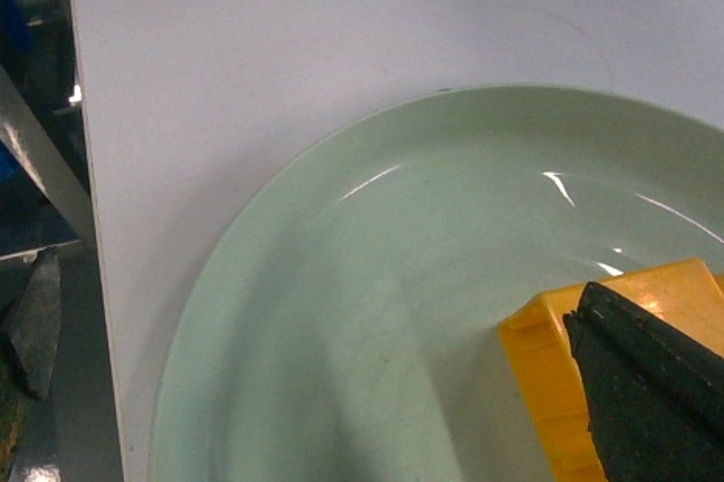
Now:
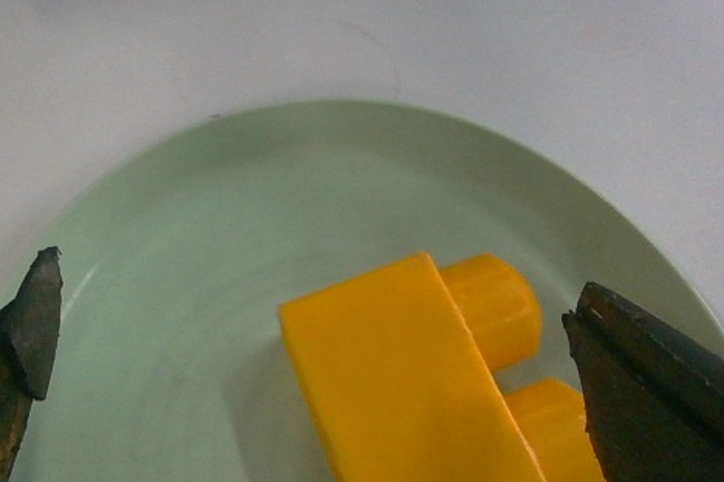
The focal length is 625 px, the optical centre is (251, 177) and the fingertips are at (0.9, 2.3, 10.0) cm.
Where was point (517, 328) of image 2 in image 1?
out of view
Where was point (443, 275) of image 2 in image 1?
[719, 285]
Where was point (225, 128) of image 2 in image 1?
[437, 106]
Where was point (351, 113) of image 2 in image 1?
[582, 104]
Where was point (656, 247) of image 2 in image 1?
out of view
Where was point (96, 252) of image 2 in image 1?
[298, 219]
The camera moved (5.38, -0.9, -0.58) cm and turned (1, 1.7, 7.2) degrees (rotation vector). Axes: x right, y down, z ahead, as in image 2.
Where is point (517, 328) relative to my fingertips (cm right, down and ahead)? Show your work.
In image 1: out of view, so can't triangulate
Estimated depth: about 13.9 cm
Right of the camera = (x - centre x) * depth / focal length = (517 - 251) * 13.9 / 625 = 5.9 cm
Down from the camera = (y - centre y) * depth / focal length = (328 - 177) * 13.9 / 625 = 3.4 cm
Offset = (right, down, depth) - fingertips = (5.9, 3.4, 13.9) - (0.9, 2.3, 10.0) = (5.0, 1.1, 3.9) cm
Between the fingers? no
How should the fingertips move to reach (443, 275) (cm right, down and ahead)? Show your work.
In image 1: (719, 285)
Lens distortion: small
Without the rotation = (719, 285) rotated by (-1, -1.7, -7.2) degrees = (702, 236)
Parallax in x = 702 - 443 = 259 px
Pixels from centre = 702 - 251 = 451 px
Depth = (focal length * move right - pixels from centre * move ahead) / parallax = (625 * 5.38 - 451 * (-0.58)) / 259 = (3362.5 - (-261.58)) / 259 = 3624.08 / 259 = 14.0 cm
Right of the camera = (x - centre x) * depth / focal length = (443 - 251) * 14.0 / 625 = 4.3 cm
Down from the camera = (y - centre y) * depth / focal length = (275 - 177) * 14.0 / 625 = 2.2 cm
Offset = (right, down, depth) - fingertips = (4.3, 2.2, 14.0) - (0.9, 2.3, 10.0) = (3.4, -0.1, 4.0) cm
Between the fingers? no
